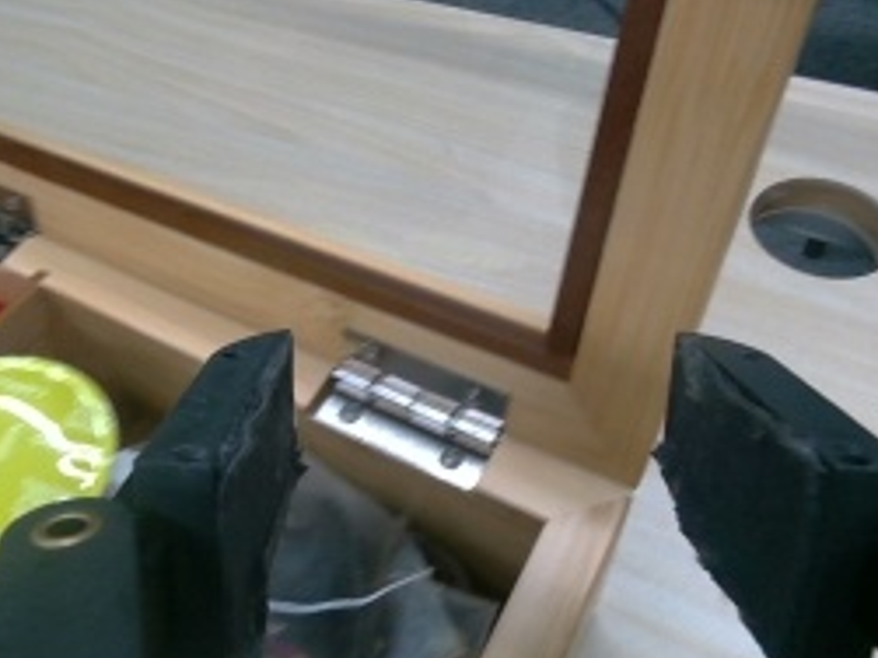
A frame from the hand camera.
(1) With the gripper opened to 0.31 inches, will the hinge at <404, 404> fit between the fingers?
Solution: no
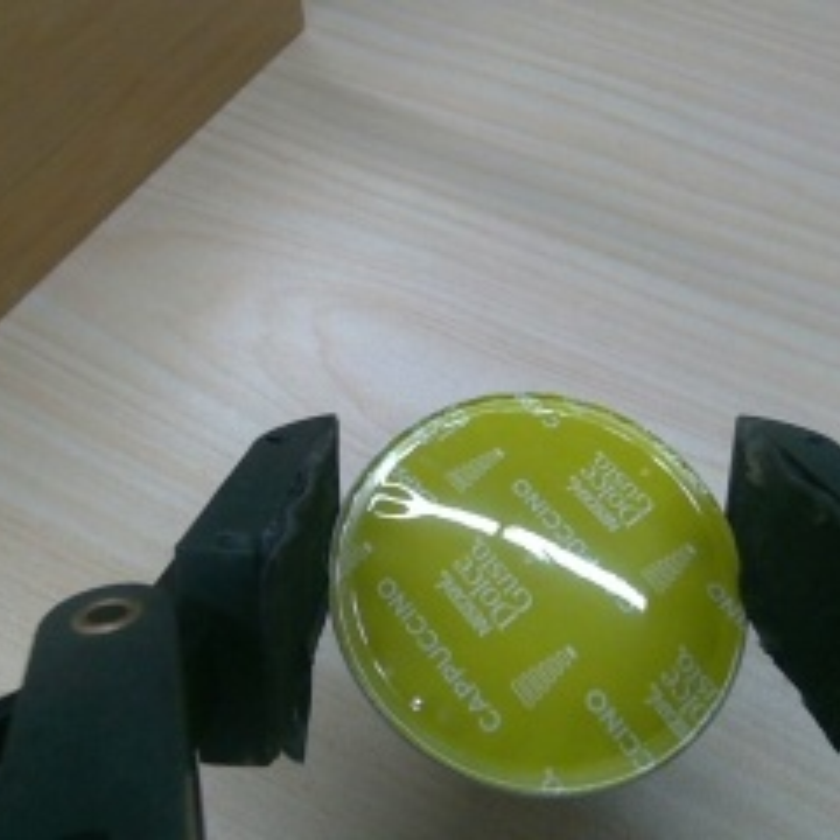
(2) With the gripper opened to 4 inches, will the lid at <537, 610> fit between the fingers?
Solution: yes
